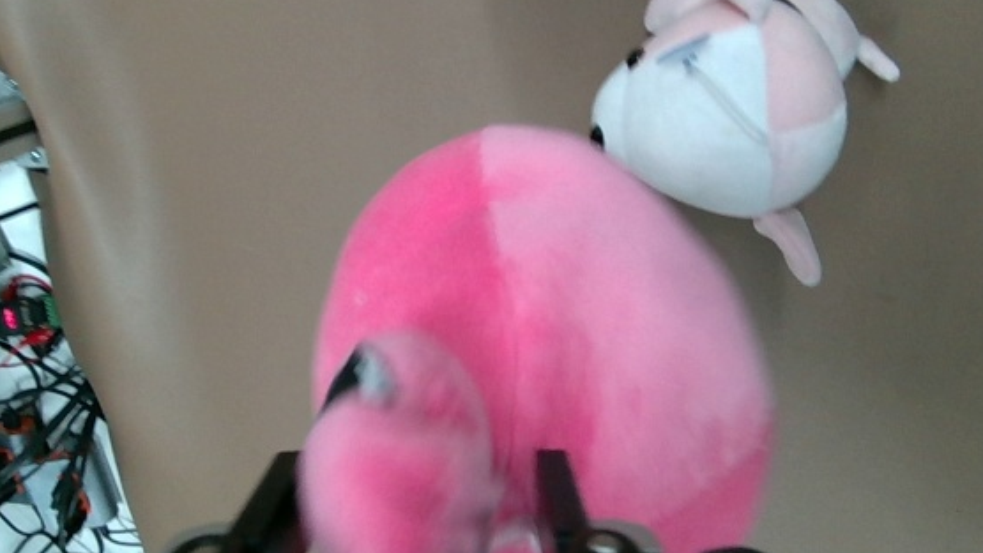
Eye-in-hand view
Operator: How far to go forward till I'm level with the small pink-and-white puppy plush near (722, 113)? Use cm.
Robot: 14 centimetres
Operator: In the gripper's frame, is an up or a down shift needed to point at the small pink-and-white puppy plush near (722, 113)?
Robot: up
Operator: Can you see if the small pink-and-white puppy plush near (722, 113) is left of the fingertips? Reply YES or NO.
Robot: NO
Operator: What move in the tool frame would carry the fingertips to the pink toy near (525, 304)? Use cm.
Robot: 3 centimetres right / 4 centimetres up / 1 centimetre forward
